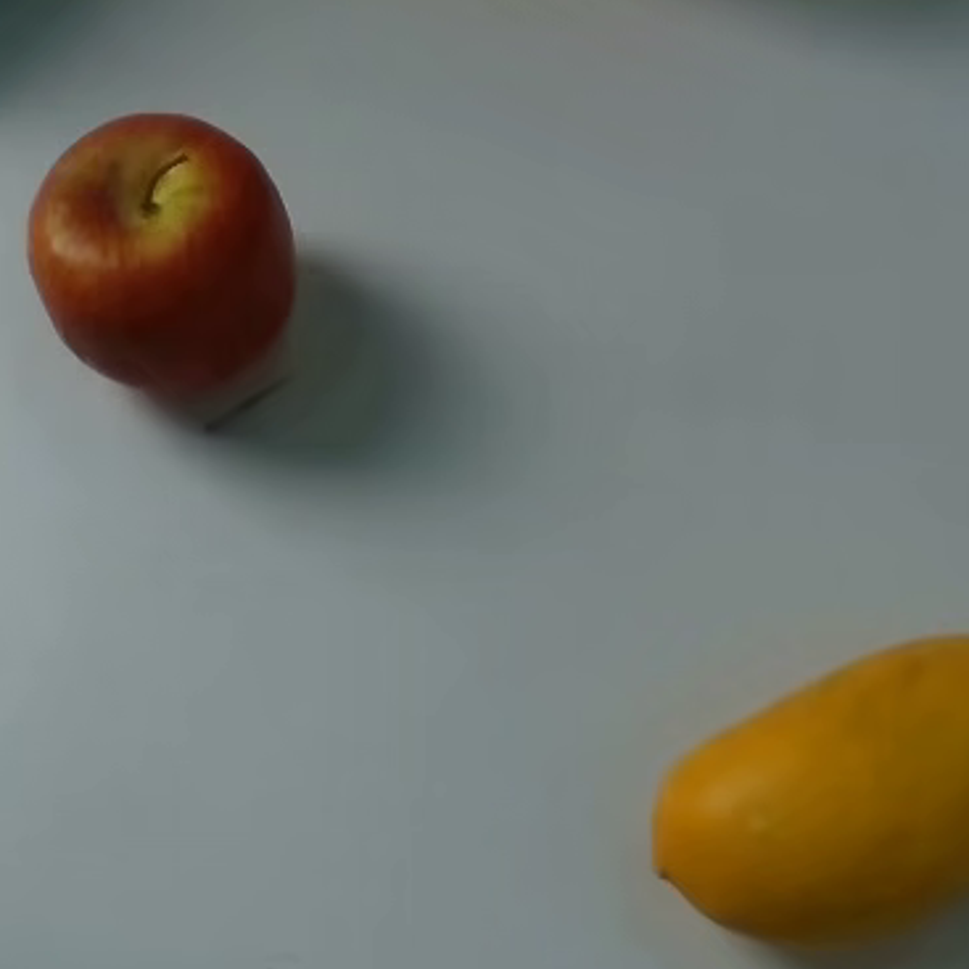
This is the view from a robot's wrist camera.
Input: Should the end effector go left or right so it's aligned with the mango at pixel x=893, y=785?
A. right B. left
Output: A
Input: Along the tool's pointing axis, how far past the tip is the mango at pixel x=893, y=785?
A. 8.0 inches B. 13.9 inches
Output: A
